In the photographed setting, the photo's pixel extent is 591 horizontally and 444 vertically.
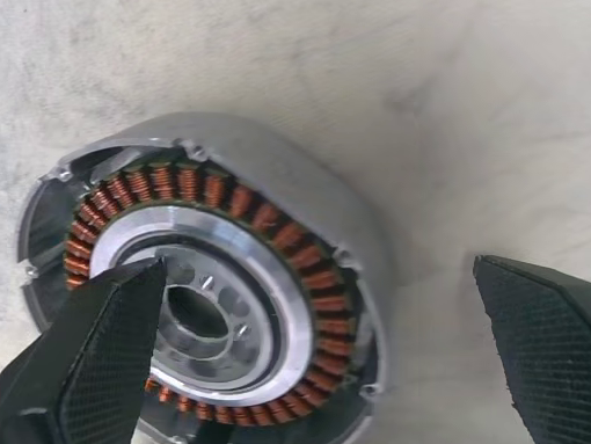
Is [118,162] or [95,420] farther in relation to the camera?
[118,162]

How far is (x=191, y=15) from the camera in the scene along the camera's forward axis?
98mm

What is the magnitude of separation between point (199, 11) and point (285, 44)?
2.0cm

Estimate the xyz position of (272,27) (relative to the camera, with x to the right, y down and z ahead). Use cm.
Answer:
(-0.5, -4.0, 9.5)

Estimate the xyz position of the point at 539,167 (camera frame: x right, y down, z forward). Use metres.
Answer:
(0.049, -0.011, 0.093)

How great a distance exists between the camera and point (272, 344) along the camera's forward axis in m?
0.100

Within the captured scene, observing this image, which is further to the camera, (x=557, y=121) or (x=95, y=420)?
(x=557, y=121)

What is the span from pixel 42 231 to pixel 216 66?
2.26 inches

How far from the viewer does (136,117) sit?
0.375 feet

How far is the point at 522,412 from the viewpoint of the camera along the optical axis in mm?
86

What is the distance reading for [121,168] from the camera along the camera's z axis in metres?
0.093

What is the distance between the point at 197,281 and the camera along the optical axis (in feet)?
0.314

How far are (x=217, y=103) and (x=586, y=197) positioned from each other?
8.1 cm

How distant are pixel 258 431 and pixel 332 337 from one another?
41 millimetres

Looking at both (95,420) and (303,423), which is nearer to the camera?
(95,420)

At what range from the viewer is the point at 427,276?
10.9 centimetres

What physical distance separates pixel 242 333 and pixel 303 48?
0.063 metres

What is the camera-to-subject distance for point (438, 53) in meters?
0.089

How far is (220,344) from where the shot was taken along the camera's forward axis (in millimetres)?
105

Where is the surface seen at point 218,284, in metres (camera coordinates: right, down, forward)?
(-0.016, 0.013, 0.096)
